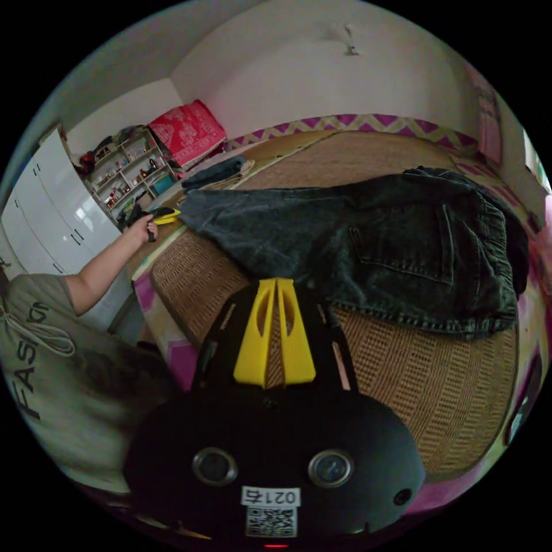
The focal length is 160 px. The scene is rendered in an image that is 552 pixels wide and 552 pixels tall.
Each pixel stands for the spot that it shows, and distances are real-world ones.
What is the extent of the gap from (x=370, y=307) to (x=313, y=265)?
0.348 feet

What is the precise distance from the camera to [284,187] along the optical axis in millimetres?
467

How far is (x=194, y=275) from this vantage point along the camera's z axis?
36.1 centimetres

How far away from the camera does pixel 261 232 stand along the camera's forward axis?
35.8 cm

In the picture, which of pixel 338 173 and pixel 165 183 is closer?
pixel 338 173

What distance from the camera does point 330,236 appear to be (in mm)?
285

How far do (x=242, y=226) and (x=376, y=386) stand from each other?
42.4cm

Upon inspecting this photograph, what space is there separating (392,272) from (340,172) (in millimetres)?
461

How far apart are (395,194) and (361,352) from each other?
1.000 feet

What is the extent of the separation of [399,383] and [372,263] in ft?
0.563

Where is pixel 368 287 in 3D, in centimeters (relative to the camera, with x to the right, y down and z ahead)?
(12.5, 0.9, 20.5)

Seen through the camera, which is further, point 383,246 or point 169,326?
point 169,326

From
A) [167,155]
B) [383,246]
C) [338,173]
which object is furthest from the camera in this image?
[167,155]

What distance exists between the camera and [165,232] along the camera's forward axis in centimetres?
59.7

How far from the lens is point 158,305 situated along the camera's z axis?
35.1 cm

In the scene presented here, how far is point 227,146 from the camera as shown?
6.749 feet

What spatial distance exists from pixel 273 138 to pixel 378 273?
223.7cm

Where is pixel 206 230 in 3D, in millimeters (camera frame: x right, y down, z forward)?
(-210, -147, 441)

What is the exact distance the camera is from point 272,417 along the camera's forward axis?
0.134 feet

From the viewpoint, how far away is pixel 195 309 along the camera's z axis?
0.983ft

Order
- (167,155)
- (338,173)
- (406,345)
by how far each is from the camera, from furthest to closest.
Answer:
(167,155), (338,173), (406,345)

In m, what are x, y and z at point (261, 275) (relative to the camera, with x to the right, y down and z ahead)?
(-0.026, -0.008, 0.263)

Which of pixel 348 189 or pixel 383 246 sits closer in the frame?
pixel 383 246
